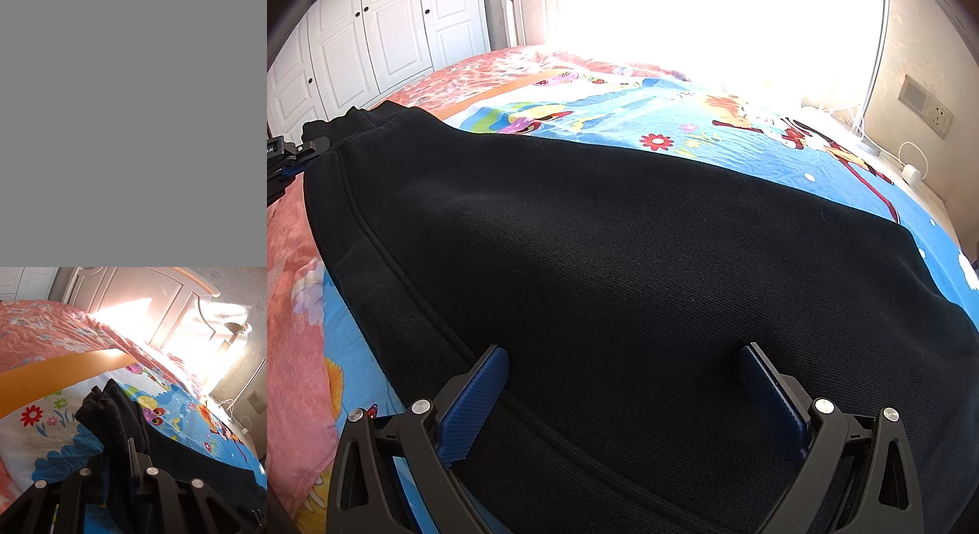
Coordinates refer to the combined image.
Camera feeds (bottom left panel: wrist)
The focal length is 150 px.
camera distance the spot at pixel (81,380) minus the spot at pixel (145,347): -45.3 centimeters
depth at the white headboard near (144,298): 83.1 centimeters
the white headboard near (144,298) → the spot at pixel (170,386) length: 69.4 centimeters
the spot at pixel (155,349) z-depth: 80.5 centimeters
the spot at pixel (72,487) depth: 5.8 centimeters
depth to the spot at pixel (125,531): 13.5 centimeters
